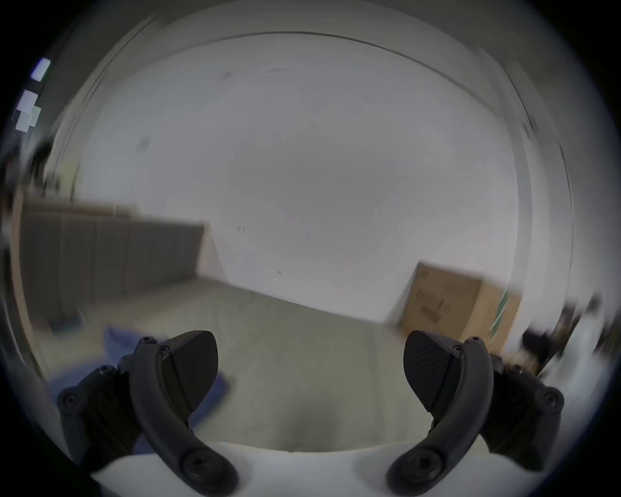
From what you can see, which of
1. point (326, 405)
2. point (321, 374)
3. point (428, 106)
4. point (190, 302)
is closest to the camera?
point (326, 405)

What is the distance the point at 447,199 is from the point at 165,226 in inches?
71.44

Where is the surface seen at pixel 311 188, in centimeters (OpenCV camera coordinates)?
(0.8, -39.6, 114.8)

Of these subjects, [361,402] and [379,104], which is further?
[379,104]

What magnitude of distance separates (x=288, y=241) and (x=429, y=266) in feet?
3.103

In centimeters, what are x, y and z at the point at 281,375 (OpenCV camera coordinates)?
(-9.0, 38.5, 47.1)

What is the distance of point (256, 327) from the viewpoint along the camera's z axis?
28.46 inches

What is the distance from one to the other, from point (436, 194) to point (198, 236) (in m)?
1.690

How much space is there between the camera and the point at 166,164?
1.121 m

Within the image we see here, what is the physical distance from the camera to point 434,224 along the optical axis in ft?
3.768

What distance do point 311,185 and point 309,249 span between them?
16.48 inches

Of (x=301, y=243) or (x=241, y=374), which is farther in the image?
(x=301, y=243)

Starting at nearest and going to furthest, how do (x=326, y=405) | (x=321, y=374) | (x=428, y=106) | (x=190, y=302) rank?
(x=326, y=405), (x=321, y=374), (x=190, y=302), (x=428, y=106)

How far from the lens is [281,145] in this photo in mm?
1134

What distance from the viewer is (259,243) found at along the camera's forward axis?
3.803 feet

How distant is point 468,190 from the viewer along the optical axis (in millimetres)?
1104

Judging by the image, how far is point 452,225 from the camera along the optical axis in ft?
3.745

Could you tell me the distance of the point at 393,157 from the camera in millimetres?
1125

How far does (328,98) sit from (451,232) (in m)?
1.406

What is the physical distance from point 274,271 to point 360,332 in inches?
25.56

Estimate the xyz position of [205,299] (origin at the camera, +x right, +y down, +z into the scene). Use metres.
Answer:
(-0.522, 0.248, 0.794)

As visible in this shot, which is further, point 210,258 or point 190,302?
point 210,258

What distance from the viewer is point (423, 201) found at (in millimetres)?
1139
